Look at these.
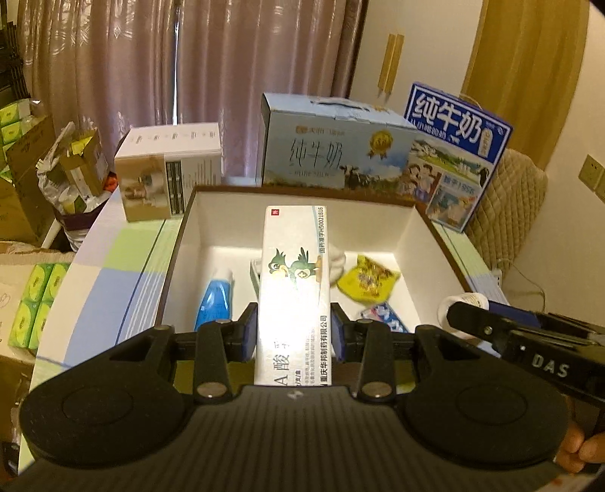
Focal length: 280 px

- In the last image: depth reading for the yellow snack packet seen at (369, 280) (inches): 16.6
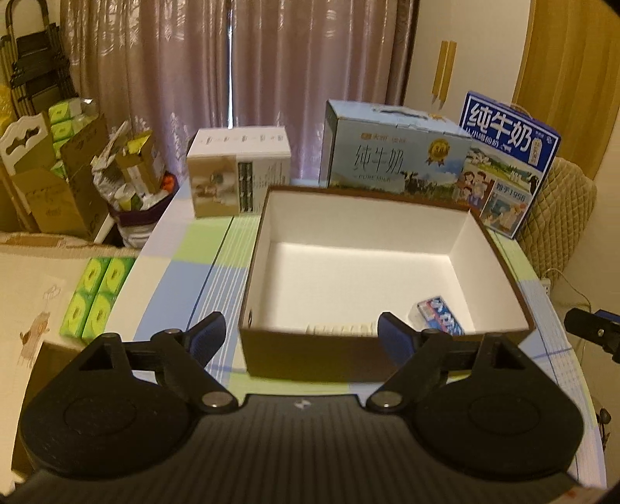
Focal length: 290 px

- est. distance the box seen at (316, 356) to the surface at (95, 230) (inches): 41.6
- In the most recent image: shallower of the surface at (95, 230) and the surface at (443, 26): surface at (443, 26)
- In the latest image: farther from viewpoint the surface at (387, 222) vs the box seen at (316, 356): surface at (387, 222)
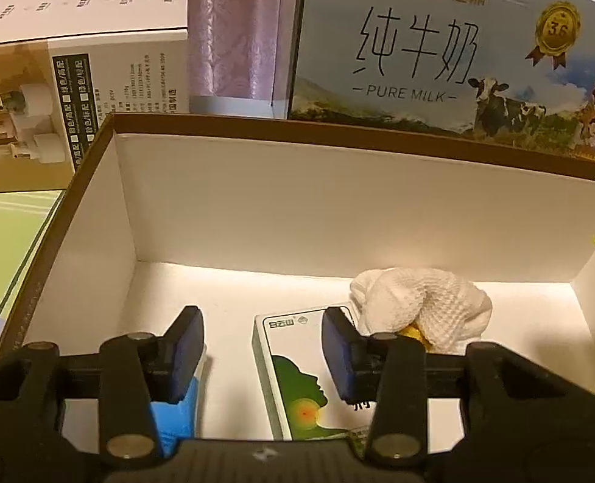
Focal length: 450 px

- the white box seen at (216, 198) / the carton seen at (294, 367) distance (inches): 4.1
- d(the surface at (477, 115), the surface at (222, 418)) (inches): 11.4
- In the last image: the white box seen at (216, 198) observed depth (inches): 10.0
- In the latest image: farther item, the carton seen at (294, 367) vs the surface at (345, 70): surface at (345, 70)
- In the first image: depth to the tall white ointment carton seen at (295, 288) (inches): 5.8
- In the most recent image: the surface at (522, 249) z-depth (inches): 11.5
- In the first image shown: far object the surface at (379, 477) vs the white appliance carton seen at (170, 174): white appliance carton seen at (170, 174)
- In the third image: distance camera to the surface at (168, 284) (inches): 11.3
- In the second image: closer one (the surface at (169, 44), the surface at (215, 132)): surface at (215, 132)
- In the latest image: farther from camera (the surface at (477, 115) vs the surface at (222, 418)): surface at (477, 115)
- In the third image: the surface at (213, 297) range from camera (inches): 11.3
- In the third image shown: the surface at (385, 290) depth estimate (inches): 9.3
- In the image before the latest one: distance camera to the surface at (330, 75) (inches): 47.5
